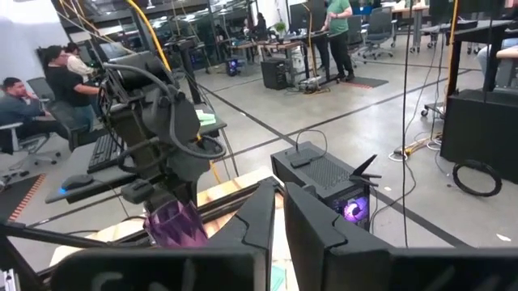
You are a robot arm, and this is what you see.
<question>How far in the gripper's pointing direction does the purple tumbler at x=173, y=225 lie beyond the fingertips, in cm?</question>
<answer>26.7 cm</answer>
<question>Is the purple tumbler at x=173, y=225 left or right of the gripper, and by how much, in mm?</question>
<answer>left by 150 mm</answer>
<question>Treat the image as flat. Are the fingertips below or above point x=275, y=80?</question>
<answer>below</answer>
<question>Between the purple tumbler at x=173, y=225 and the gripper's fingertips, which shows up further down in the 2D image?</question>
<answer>the purple tumbler at x=173, y=225</answer>
